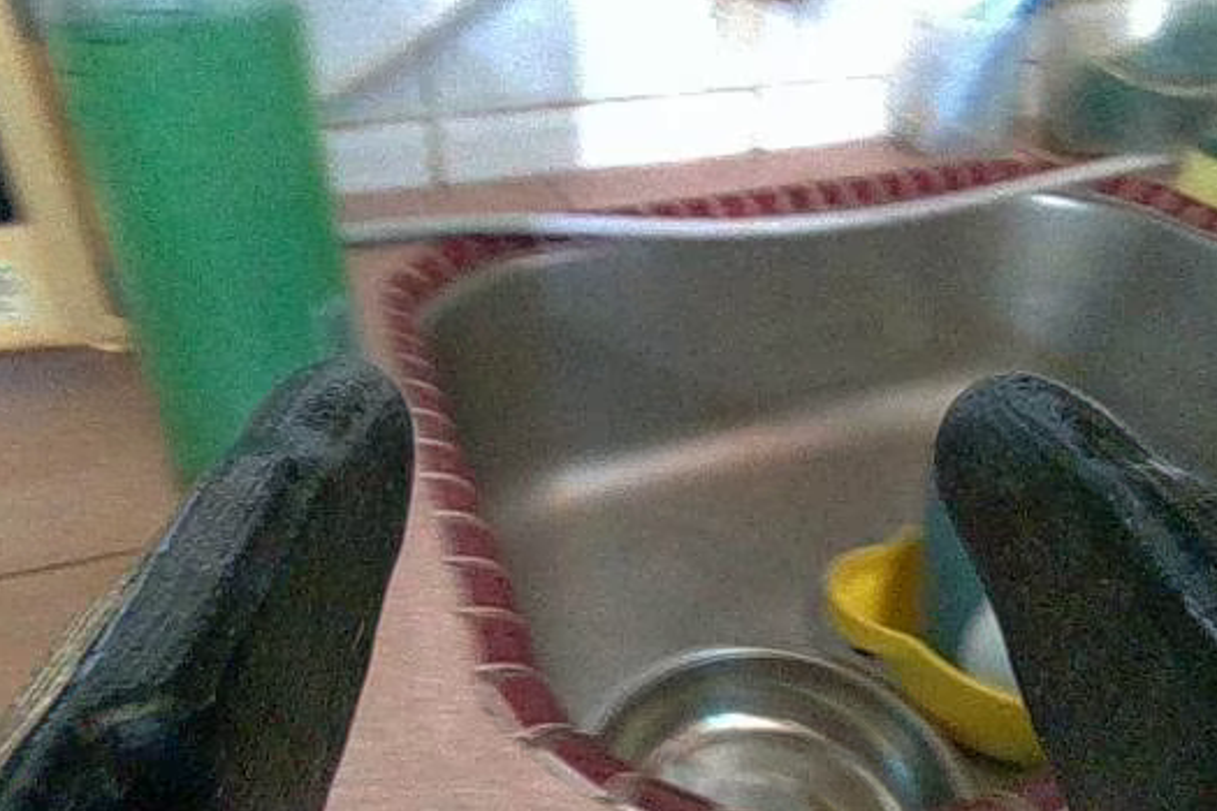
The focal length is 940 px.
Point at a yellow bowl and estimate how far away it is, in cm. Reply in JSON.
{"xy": [875, 582], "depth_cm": 38.3}
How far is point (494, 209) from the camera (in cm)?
47.4
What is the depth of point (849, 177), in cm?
51.4
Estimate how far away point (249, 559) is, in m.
0.066
